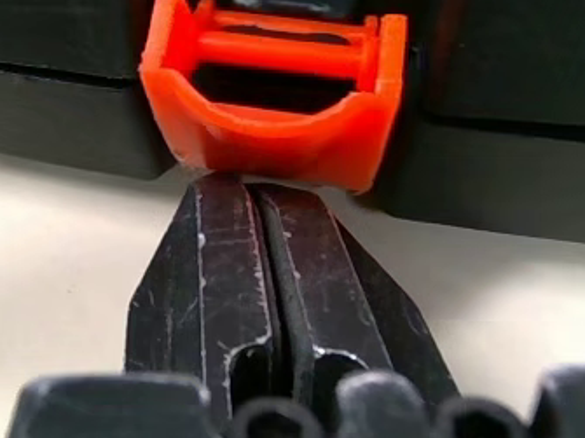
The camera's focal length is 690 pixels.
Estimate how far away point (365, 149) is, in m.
0.079
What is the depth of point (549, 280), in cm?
10.1
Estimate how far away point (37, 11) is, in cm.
8.4
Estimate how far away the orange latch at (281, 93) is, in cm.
7.6
